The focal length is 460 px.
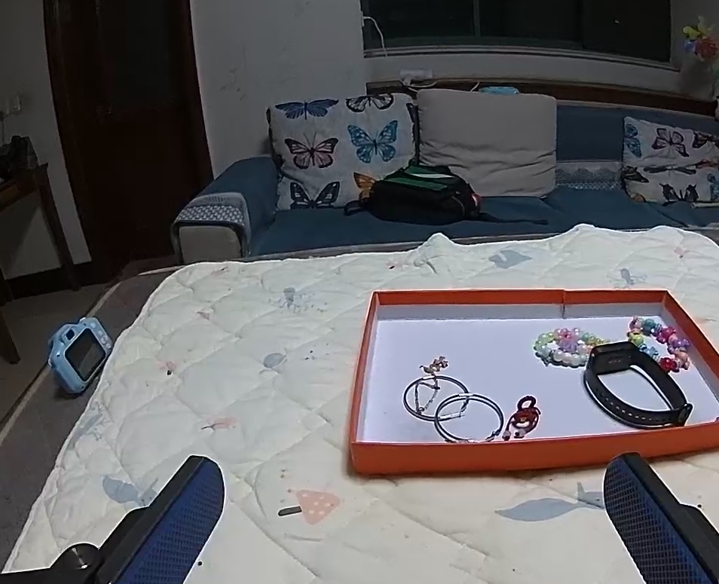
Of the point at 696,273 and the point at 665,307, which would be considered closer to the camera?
the point at 665,307

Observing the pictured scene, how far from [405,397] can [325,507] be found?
0.112 m

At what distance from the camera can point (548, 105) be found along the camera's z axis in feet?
5.856

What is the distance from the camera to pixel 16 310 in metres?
2.278

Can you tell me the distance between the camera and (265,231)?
5.537 feet

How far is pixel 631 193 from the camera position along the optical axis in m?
1.793

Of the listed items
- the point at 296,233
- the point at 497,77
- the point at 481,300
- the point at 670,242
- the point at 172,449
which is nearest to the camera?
the point at 172,449

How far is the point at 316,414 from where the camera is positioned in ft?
1.125

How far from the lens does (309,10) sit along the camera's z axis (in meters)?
1.821

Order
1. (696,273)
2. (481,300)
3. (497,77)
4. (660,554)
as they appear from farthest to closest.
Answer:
(497,77), (696,273), (481,300), (660,554)

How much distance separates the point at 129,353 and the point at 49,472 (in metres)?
0.161

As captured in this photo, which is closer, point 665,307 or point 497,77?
point 665,307

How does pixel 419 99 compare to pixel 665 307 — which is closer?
pixel 665 307

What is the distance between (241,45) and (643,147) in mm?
1911

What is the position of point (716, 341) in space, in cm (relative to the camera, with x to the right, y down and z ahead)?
(34.1, 4.3, 34.8)

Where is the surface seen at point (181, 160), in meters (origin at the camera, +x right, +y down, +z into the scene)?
(-0.917, -0.674, 2.182)

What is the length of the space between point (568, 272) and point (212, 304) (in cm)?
41.2

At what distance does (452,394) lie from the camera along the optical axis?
1.128 feet

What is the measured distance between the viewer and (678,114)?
1892 millimetres

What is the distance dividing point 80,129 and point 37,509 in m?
2.430

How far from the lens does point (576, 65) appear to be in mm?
2317

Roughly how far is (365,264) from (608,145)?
1.877 meters

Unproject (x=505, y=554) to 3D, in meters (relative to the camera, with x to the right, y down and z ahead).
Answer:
(0.079, 0.146, 0.220)
